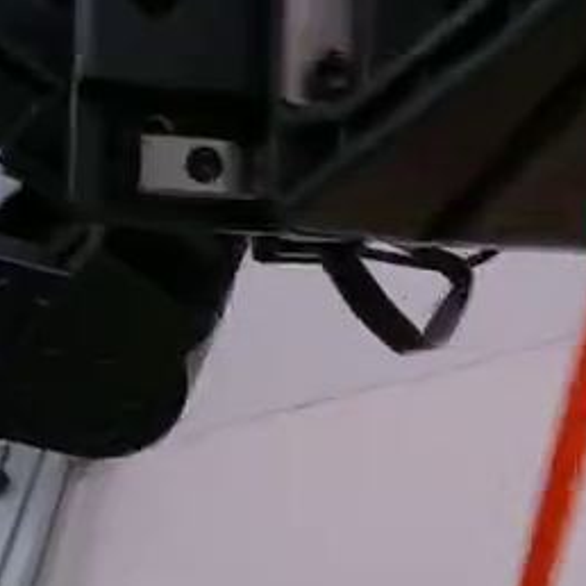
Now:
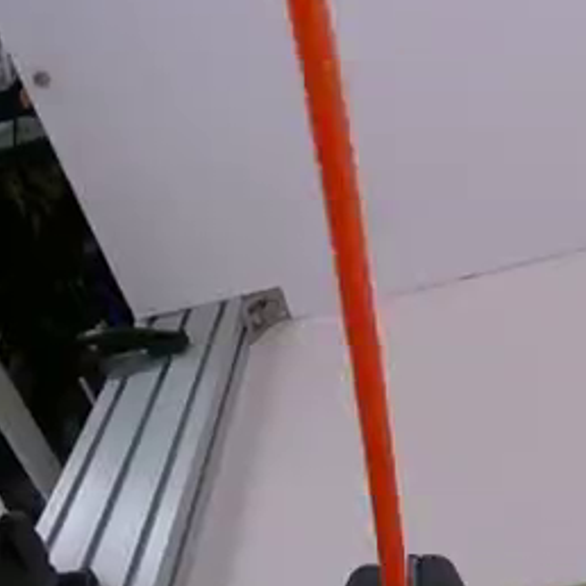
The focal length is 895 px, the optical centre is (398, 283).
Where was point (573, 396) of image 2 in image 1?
[408, 530]
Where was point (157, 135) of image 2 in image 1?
out of view
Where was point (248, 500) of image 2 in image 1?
out of view
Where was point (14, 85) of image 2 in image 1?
out of view
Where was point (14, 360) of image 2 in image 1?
out of view
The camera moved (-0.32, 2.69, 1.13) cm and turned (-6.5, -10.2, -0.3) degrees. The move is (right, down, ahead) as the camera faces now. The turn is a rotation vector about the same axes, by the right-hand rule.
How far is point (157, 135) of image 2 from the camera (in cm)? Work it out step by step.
Same point in image 1: out of view, so can't triangulate
Depth by eye ≈ 81.3 cm
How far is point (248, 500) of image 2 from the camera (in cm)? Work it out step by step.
Same point in image 1: out of view, so can't triangulate
Depth by eye ≈ 68.8 cm
